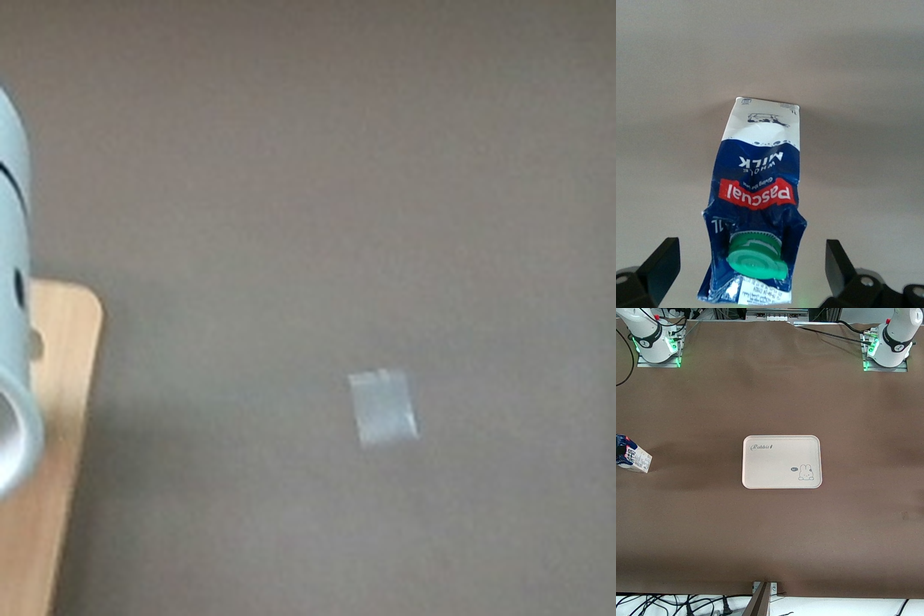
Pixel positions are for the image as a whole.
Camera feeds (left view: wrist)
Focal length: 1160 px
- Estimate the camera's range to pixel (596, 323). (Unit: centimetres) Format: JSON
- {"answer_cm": 51.4}
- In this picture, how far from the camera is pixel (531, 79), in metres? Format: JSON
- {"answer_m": 0.546}
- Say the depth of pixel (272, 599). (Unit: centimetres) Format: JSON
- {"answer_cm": 47.3}
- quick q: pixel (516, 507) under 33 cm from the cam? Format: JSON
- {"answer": false}
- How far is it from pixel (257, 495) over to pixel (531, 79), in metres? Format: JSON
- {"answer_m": 0.227}
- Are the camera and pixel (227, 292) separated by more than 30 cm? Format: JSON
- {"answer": true}
